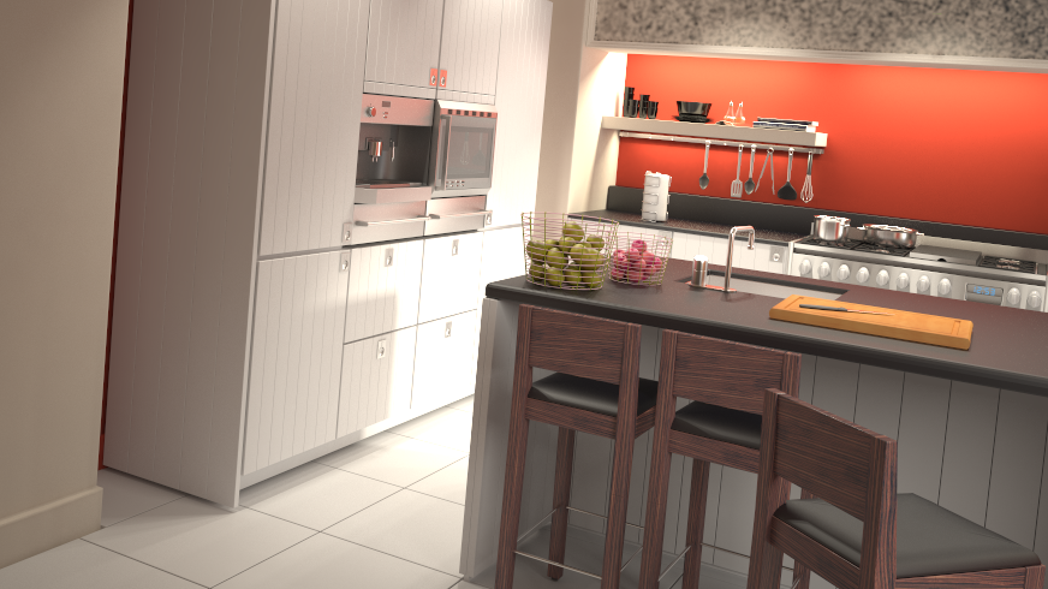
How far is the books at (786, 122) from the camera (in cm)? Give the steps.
Endpoints: (754, 122), (817, 126)
Real span ~ 39.9 cm
Apparent span = sqrt((817 - 754)**2 + (126 - 122)**2) = 63 px
Focal length ~ 1070 px
Distance from the camera = focal length * real span / apparent span = 1070 * 39.9 / 63 = 677.7 cm
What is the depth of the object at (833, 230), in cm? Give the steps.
Endpoints: (812, 228), (848, 228)
Real span ~ 21.0 cm
Apparent span = 848 - 812 = 36 px
Distance from the camera = focal length * real span / apparent span = 1070 * 21.0 / 36 = 624.2 cm
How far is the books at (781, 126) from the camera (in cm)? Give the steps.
Endpoints: (754, 121), (817, 127)
Real span ~ 40.0 cm
Apparent span = sqrt((817 - 754)**2 + (127 - 121)**2) = 63 px
Distance from the camera = focal length * real span / apparent span = 1070 * 40.0 / 63 = 679.4 cm
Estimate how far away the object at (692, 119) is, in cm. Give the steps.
Endpoints: (676, 119), (708, 119)
Real span ~ 21.2 cm
Apparent span = 708 - 676 = 32 px
Distance from the camera = focal length * real span / apparent span = 1070 * 21.2 / 32 = 708.9 cm
